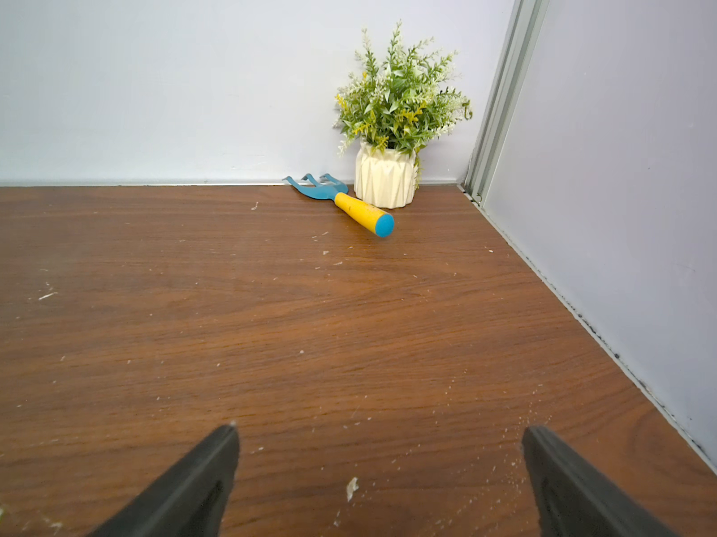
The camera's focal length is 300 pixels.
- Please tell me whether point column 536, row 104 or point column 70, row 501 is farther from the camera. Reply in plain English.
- Comparing how far point column 536, row 104 and point column 70, row 501 are from the camera, the farther is point column 536, row 104.
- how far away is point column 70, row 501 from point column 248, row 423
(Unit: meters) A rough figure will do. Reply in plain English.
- Point column 248, row 423 and point column 70, row 501 are 0.09 m apart.
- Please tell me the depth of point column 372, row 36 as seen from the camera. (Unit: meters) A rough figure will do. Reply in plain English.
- The distance from the camera to point column 372, row 36 is 0.39 m.
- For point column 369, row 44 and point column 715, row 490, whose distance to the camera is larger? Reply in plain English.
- Of point column 369, row 44 and point column 715, row 490, the more distant from the viewpoint is point column 369, row 44.
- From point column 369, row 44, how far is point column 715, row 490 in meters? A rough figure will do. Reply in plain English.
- Taking depth into account, point column 369, row 44 and point column 715, row 490 are 0.51 m apart.
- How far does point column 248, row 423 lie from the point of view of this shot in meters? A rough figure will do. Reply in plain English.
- Point column 248, row 423 is at a depth of 0.19 m.
